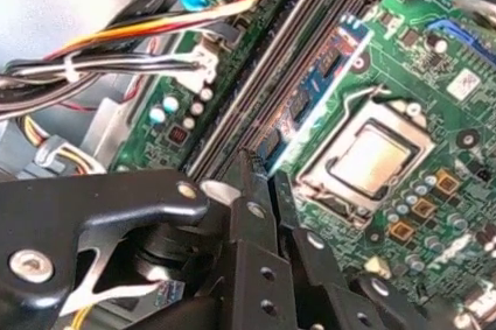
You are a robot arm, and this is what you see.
Q: How much distance separates the camera from the motherboard, in millimetres? Leave out the unit.
A: 230
Q: What's the real length of the processor socket, longest dimension, in millimetres? Leave out the unit.
A: 72
